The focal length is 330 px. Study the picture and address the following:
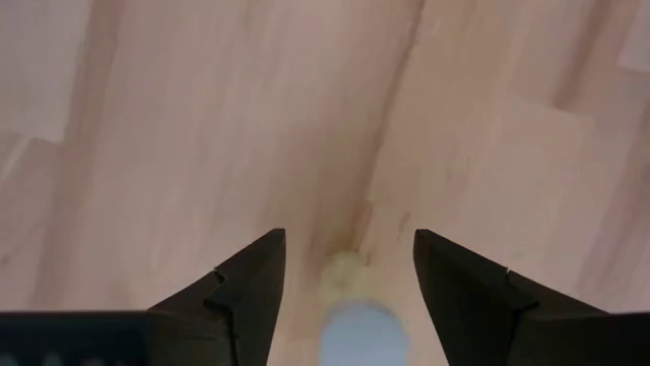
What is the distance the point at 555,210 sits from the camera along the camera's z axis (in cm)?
15.2

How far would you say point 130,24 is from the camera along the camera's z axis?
14.1cm

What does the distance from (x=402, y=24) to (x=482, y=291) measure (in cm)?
11.7

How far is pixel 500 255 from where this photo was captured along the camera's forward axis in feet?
0.497

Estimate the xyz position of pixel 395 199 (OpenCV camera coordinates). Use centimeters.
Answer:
(3.2, 0.7, 14.6)

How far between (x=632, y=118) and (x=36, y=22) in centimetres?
26.9

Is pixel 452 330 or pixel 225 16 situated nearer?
pixel 452 330

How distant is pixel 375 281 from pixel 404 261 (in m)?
0.016

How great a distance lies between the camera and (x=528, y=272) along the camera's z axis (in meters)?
0.154

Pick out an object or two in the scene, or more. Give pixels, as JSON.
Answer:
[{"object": "lone bottle", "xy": [362, 330]}]

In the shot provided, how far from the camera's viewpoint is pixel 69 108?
14.4 centimetres

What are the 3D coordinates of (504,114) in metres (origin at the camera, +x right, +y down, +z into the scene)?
(0.081, -0.031, 0.145)

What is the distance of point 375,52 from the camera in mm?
142

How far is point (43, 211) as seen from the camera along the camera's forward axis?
0.477 ft

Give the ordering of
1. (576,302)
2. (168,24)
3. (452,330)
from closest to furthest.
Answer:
(576,302), (452,330), (168,24)

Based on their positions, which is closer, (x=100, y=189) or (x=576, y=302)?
(x=576, y=302)

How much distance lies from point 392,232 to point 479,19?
0.101 metres

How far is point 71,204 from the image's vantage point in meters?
0.148
